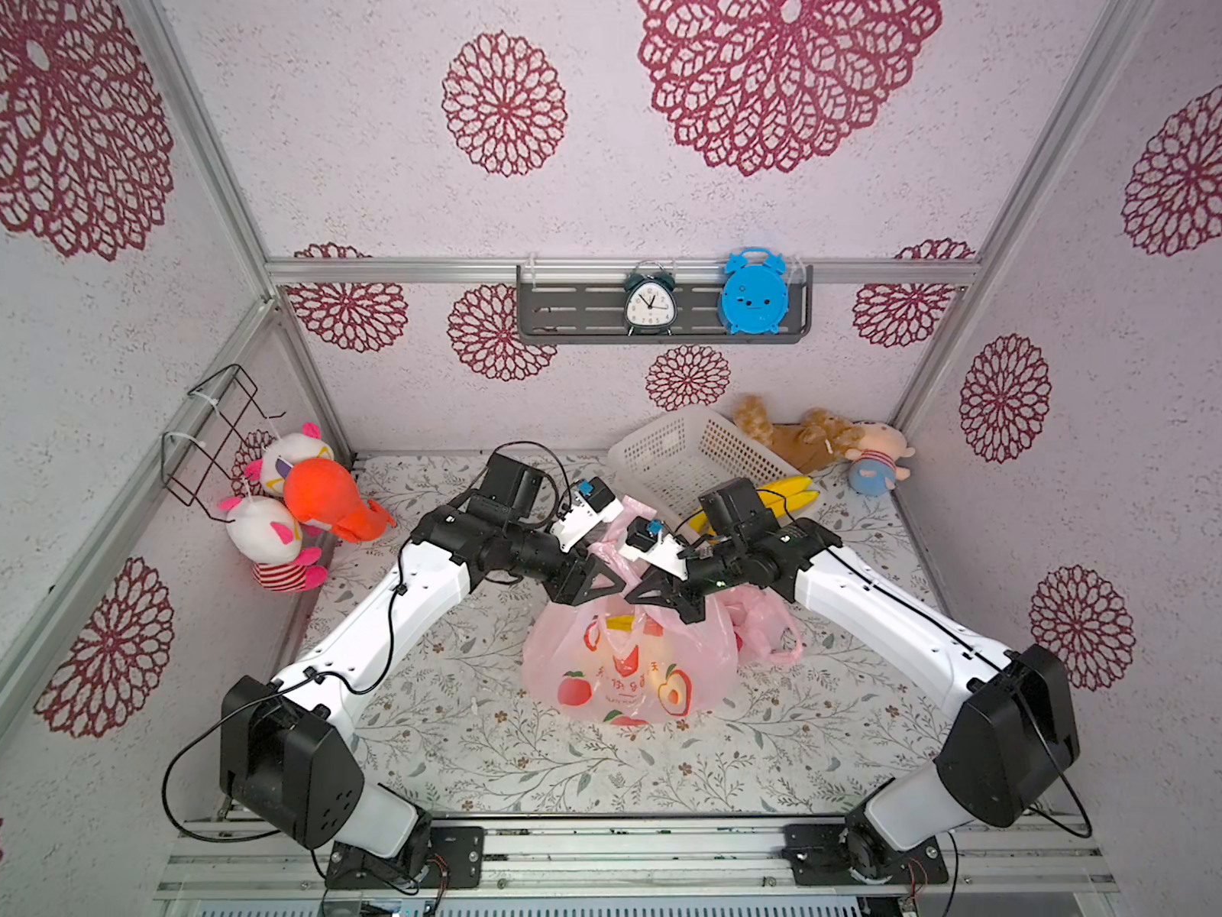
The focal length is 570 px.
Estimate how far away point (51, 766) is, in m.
0.595
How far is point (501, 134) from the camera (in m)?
0.809
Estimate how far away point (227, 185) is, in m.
0.832
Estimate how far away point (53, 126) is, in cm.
59.0
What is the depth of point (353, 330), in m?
1.046
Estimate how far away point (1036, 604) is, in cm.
87.5
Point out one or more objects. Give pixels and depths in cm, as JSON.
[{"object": "aluminium base rail", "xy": [723, 865], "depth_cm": 75.6}, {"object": "orange plush dinosaur toy", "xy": [312, 490], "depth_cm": 90.9}, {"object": "brown plush teddy bear", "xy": [821, 434], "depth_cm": 108.4}, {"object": "dark green alarm clock", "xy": [651, 303], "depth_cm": 91.8}, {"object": "white pink striped plush toy", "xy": [261, 529], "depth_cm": 83.9}, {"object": "small doll blue outfit", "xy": [874, 471], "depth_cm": 112.5}]
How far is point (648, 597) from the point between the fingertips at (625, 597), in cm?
3.2
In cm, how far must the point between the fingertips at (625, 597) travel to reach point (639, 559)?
10.2
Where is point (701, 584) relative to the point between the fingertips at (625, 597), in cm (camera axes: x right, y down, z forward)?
8.7, -2.9, -7.8
